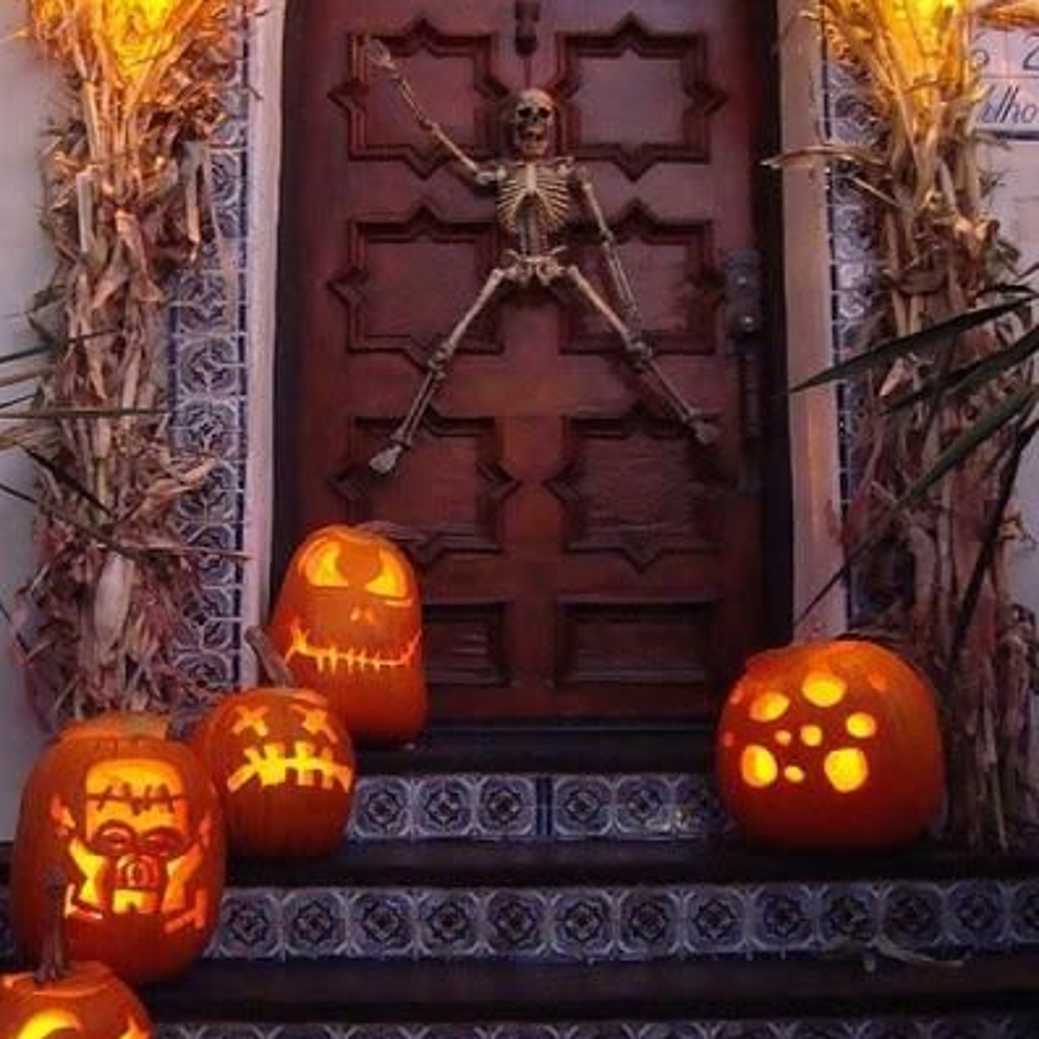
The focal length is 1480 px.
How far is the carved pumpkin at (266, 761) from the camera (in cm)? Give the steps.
Opposite edges: (275, 685), (275, 857)
Physical size ≈ 31.6 cm
Size in pixels = 857 − 685 = 172 px
Depth = focal length × physical size / size in pixels = 1480 × 31.6 / 172 = 271.9 cm
